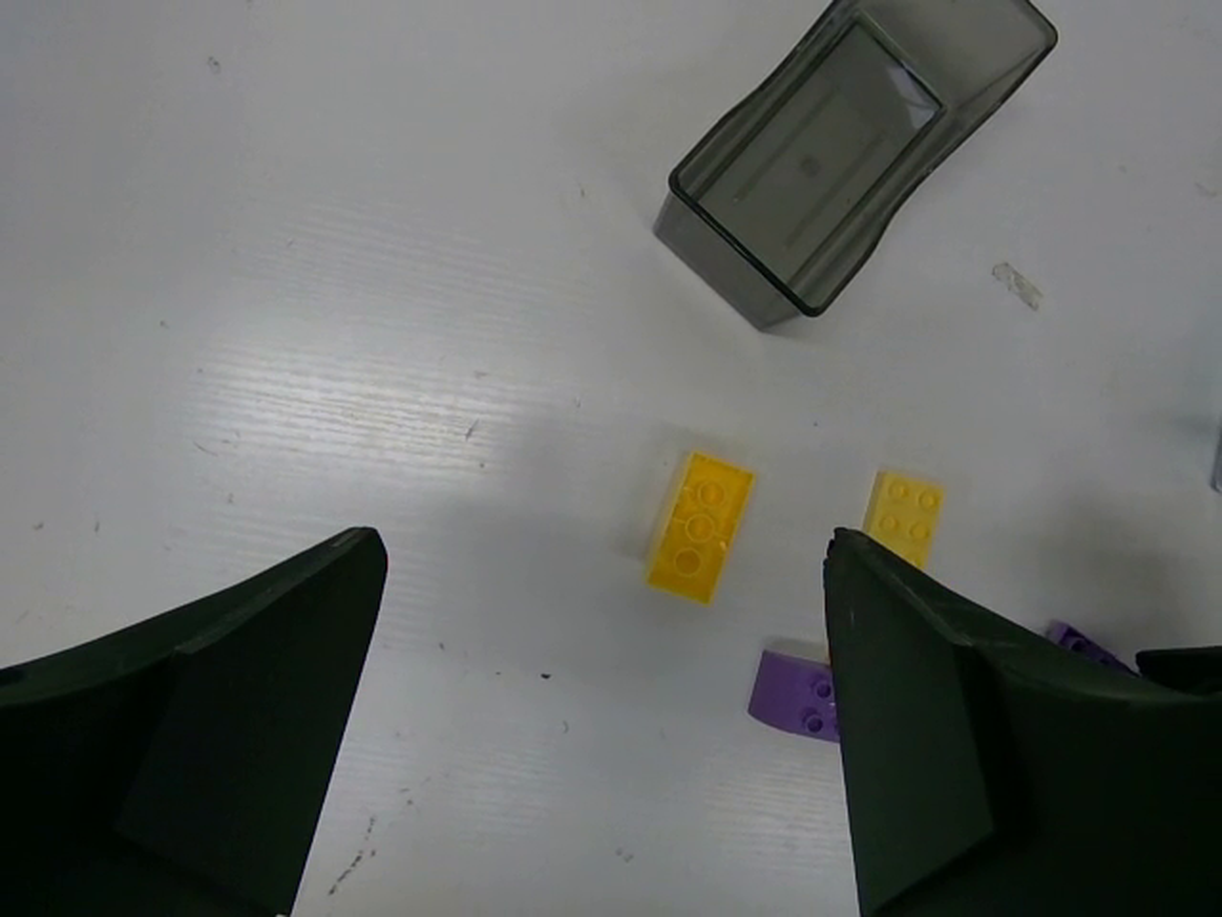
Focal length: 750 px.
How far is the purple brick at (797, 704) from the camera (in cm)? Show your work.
True size ≈ 3.3 cm
Endpoints: (791, 732), (807, 659)
Size in pixels = √((807 − 791)² + (732 − 659)²) = 75 px
Distance = focal length × true size / size in pixels = 750 × 3.3 / 75 = 33.0 cm
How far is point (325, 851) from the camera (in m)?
0.34
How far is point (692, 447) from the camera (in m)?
0.35
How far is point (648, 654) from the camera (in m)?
0.35
